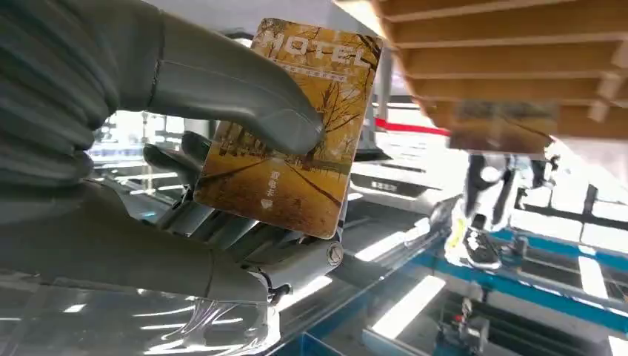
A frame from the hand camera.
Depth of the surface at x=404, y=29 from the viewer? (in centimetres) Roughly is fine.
18 centimetres.
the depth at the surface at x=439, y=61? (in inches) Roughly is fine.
8 inches.
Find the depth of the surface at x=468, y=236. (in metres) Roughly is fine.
2.06 metres.
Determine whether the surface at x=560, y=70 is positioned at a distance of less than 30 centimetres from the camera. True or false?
True.
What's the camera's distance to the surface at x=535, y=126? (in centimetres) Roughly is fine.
19 centimetres.
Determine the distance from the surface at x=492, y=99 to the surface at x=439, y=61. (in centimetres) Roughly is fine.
4 centimetres.
